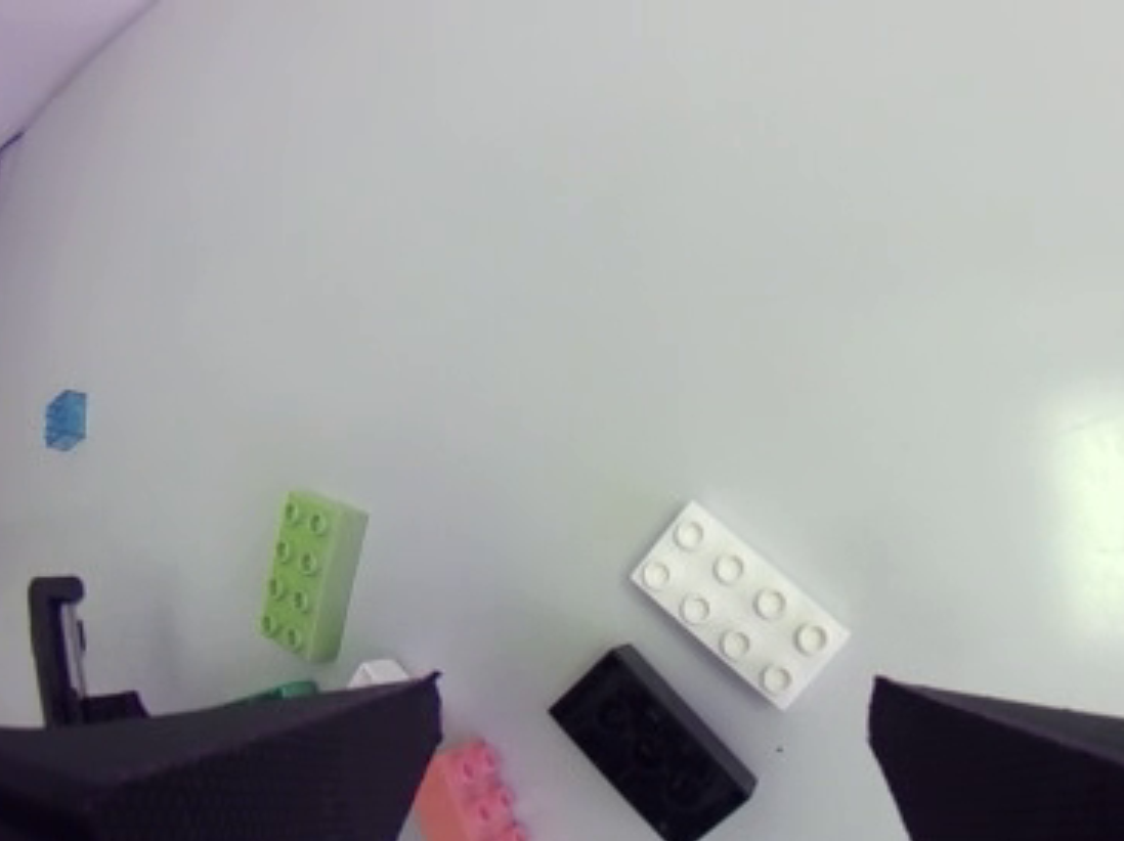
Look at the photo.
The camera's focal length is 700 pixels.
Width across the large white brick at (741, 600), please. No need to be exact.
Answer: 3 cm
Let me know the length of the black brick at (667, 747). No need to be exact.
Answer: 6 cm
How far would I have to move to get from the large white brick at (741, 600) to the black brick at (667, 747) in a straight line? No need to be exact.
Answer: 5 cm
Where along the depth axis is the large white brick at (741, 600), counting from the camera? No need to be exact.
Answer: 21 cm
Tell me the actual length of the large white brick at (741, 600). No need to be exact.
Answer: 6 cm
Quick one: depth of the black brick at (667, 747)? No need to be exact.
Answer: 21 cm
